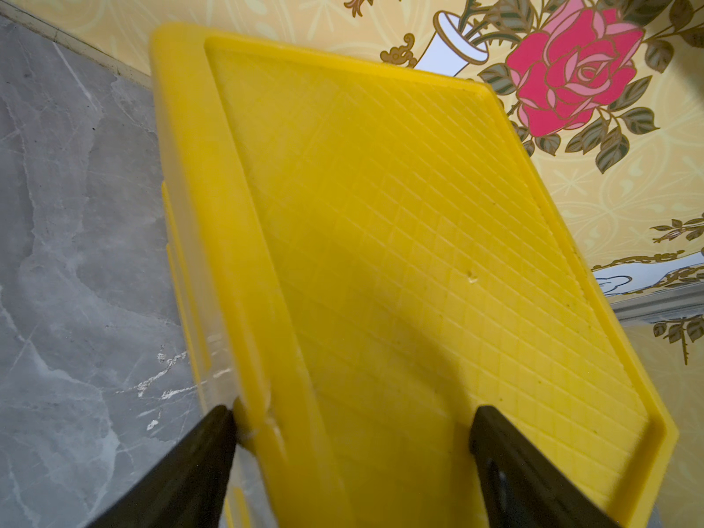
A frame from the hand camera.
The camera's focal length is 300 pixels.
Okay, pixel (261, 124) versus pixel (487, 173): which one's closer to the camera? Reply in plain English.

Closer: pixel (261, 124)

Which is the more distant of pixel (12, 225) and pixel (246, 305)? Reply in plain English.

Pixel (12, 225), by depth.

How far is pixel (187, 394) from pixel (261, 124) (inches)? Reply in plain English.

approx 8.9 in

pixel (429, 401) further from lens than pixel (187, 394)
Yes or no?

no

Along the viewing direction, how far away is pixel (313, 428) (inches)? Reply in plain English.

I'd say 2.7 in.

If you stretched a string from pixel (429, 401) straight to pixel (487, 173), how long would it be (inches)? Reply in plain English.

4.9 in or so.

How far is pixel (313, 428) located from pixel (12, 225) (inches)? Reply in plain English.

Somewhere around 12.0 in.

